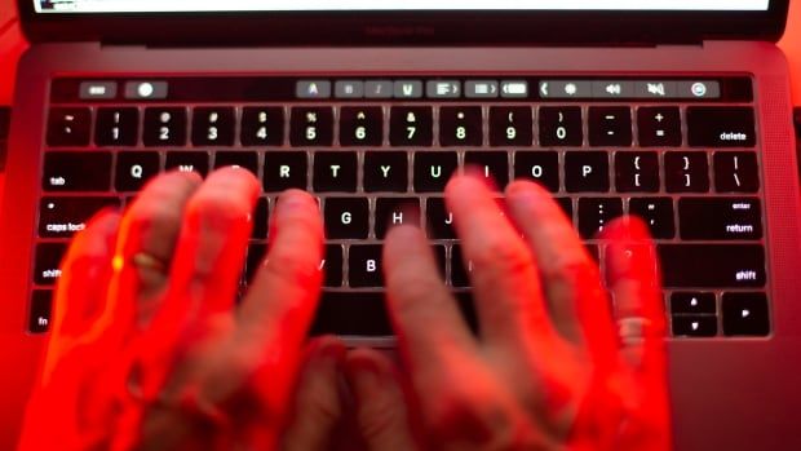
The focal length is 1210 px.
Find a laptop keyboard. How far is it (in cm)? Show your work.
Location: (416, 159)
Edges: (44, 154), (762, 195)
Span in the image = √((762 - 44)² + (195 - 154)²) = 719 px
Real span ≈ 27.3 cm
Depth = focal length × real span / span in the image = 1210 × 27.3 / 719 = 45.9 cm
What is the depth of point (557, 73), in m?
0.47
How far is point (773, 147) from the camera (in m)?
0.46
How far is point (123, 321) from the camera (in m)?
0.41
